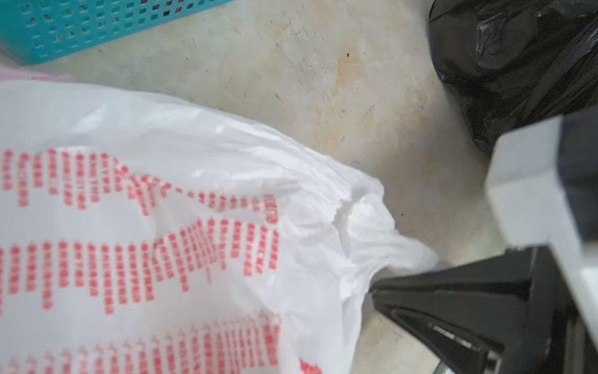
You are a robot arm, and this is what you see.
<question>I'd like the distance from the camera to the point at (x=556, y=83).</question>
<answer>approx. 342 millimeters</answer>
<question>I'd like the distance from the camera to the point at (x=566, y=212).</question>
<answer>approx. 107 millimeters</answer>
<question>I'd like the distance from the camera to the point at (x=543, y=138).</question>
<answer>approx. 113 millimeters</answer>
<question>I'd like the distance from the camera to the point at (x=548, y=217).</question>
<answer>approx. 112 millimeters</answer>
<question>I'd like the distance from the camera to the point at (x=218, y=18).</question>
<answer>approx. 337 millimeters</answer>
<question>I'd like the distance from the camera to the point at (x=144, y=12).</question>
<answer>approx. 278 millimeters</answer>
